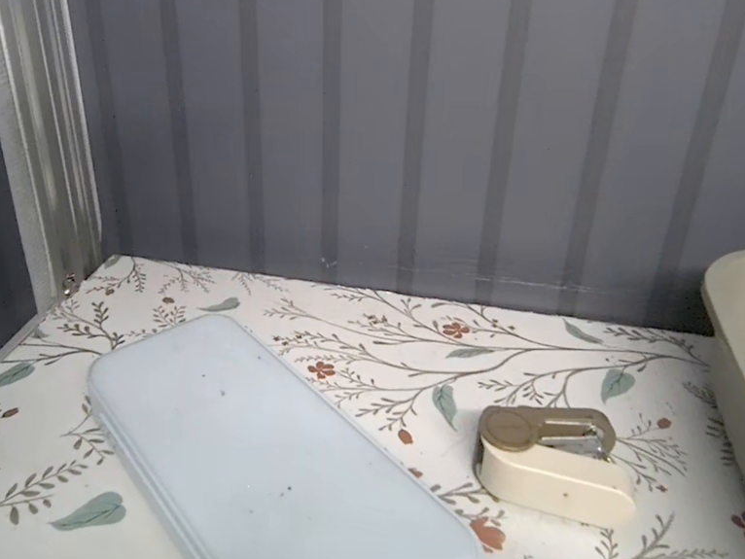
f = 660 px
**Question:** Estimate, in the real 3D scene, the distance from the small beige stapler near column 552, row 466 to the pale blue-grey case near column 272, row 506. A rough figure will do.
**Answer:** 5 inches

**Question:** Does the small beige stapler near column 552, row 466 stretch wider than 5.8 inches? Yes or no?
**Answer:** No

